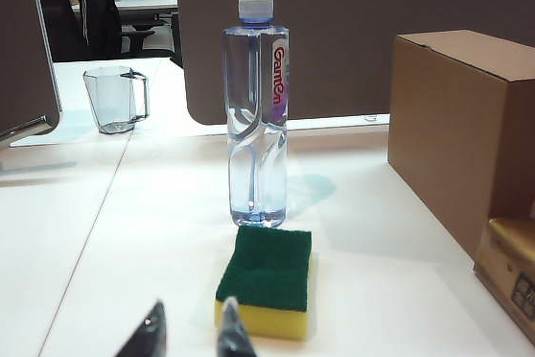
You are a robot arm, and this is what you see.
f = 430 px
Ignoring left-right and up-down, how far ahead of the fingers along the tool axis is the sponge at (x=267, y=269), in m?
~0.207 m
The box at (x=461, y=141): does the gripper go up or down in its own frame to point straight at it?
down
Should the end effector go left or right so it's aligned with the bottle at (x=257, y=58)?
right
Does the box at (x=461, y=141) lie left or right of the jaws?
right
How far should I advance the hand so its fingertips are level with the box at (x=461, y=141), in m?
~0.291 m
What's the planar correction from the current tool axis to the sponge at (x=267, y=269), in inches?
right by 1.3 in, then down by 7.5 in
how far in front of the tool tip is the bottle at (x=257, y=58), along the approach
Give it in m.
~0.318 m
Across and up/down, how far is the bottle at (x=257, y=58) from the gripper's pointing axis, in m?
right by 0.025 m, then down by 0.042 m
